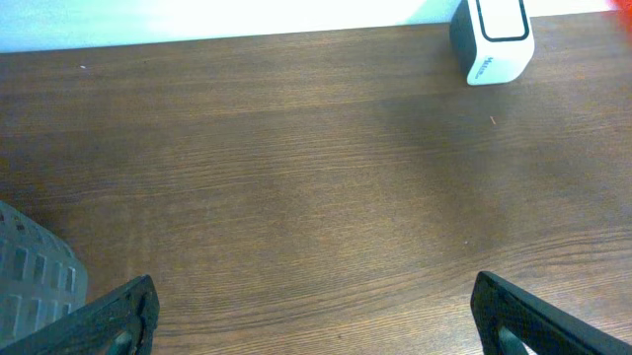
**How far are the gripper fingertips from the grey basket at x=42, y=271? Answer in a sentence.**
Measured at the fingertips, my distance to the grey basket is 28.0 cm.

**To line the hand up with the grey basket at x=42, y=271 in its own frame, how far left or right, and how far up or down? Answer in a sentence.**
To line the gripper up with the grey basket at x=42, y=271 in its own frame, it should move 22.3 cm left and 11.0 cm down.

